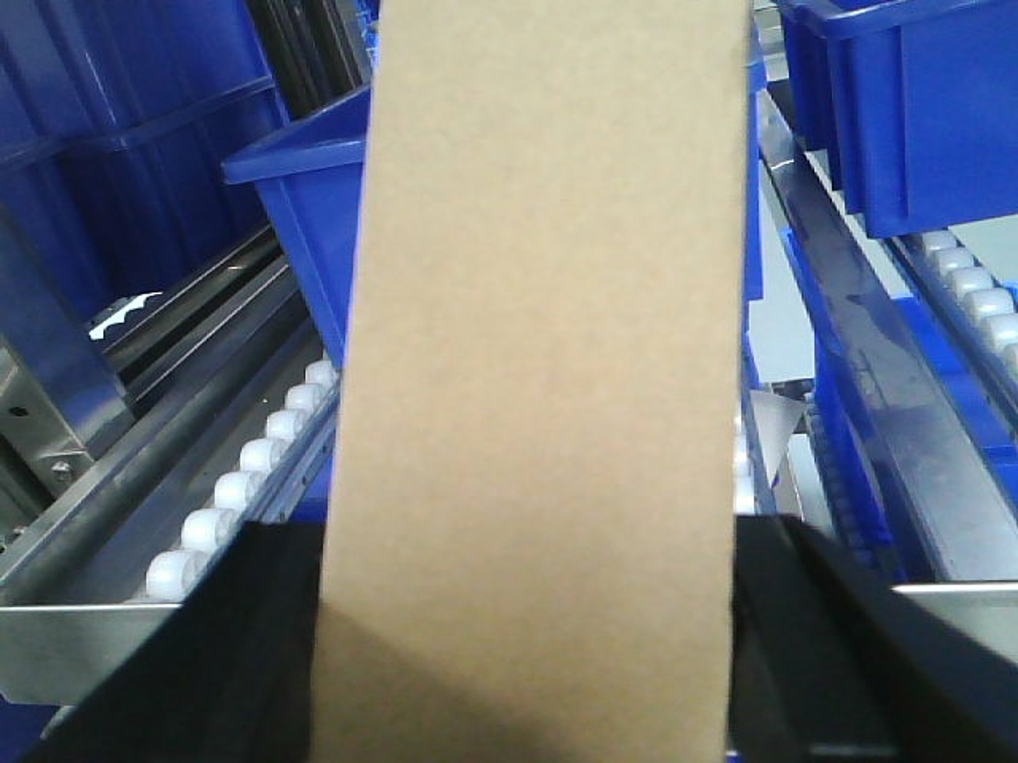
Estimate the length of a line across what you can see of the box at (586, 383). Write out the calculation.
Real size: about 4.5 cm
Opposite edges: (344, 375), (737, 388)
Apparent size = sqrt((737 - 344)^2 + (388 - 375)^2) = 393 px
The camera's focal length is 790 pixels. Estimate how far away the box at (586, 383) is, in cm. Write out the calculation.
Depth = focal length * real size / apparent size = 790 * 4.5 / 393 = 9.0 cm
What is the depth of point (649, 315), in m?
0.09
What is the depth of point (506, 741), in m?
0.09
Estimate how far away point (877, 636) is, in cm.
7.4
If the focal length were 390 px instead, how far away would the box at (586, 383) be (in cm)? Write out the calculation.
Depth = focal length * real size / apparent size = 390 * 4.5 / 393 = 4.5 cm
